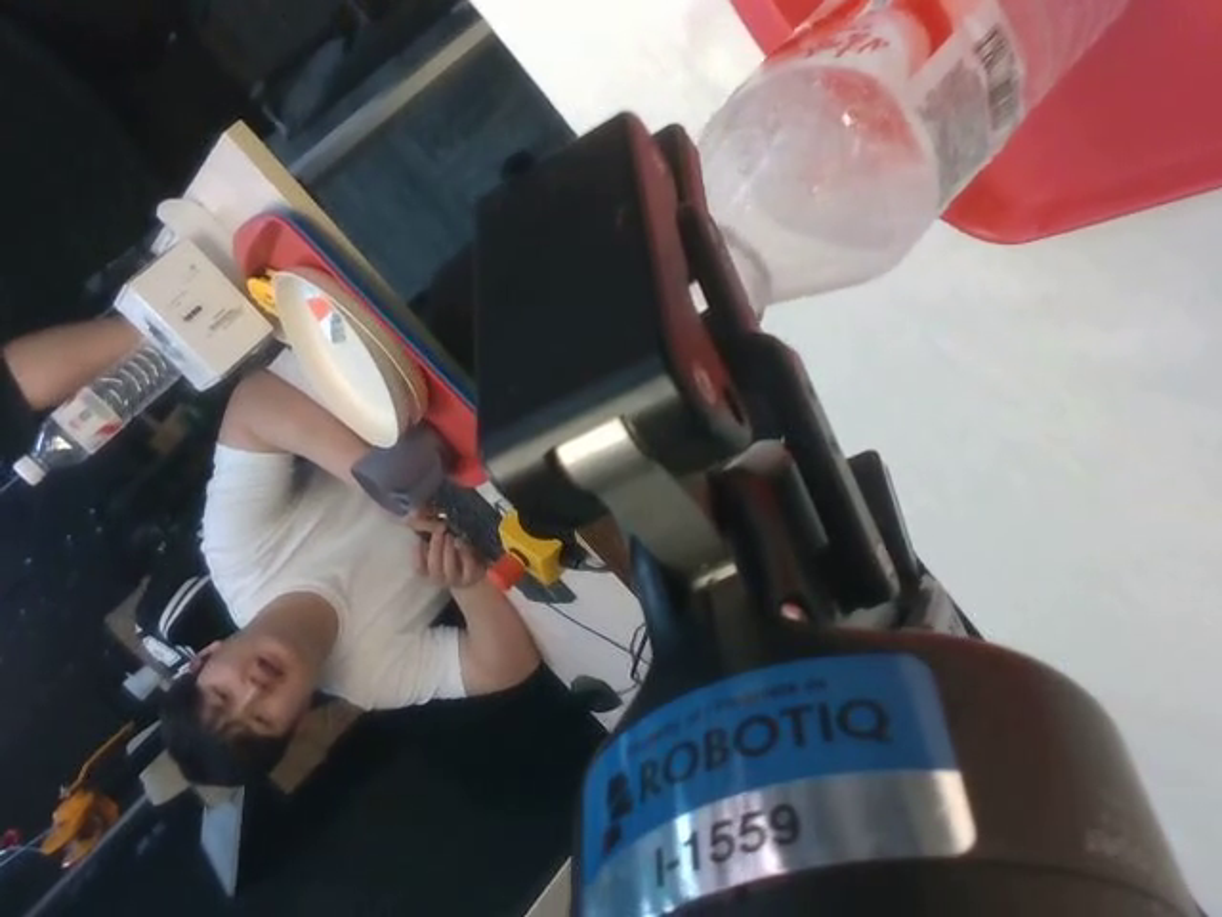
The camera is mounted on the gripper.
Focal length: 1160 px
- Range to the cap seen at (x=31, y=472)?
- Roughly 1.37 m
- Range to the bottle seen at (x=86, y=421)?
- Roughly 1.36 m
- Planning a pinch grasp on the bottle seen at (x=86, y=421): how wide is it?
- Roughly 0.06 m
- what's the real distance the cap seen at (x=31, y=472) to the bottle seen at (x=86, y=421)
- Roughly 0.09 m
